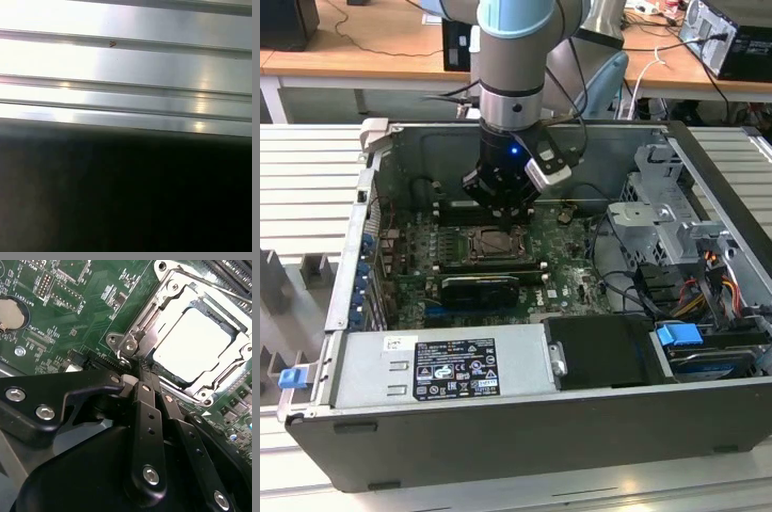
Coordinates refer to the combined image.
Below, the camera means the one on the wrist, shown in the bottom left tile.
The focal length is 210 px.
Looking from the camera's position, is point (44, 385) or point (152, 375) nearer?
point (44, 385)

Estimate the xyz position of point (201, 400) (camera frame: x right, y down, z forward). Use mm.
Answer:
(61, 12, 167)

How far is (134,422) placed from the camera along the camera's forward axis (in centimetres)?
8.4

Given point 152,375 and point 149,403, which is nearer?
point 149,403

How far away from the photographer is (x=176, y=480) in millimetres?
73

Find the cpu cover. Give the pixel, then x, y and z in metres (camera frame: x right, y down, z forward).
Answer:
(172, 299), at (0.029, -0.053, 0.128)

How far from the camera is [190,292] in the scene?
12.6cm

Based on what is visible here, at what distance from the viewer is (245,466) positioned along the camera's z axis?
3.65 inches

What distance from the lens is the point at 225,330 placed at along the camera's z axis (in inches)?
5.39

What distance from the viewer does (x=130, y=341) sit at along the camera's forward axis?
143 millimetres

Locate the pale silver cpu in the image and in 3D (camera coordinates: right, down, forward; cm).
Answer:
(193, 344), at (4.6, -2.8, 14.0)

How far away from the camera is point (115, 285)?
0.429ft

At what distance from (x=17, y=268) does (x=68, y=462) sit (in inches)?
4.94

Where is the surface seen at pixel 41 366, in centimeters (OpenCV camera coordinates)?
(-6.5, -1.5, 16.1)

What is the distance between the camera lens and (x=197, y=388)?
0.526ft

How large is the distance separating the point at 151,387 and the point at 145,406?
3.2 cm

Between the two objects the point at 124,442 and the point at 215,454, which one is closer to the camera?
the point at 124,442
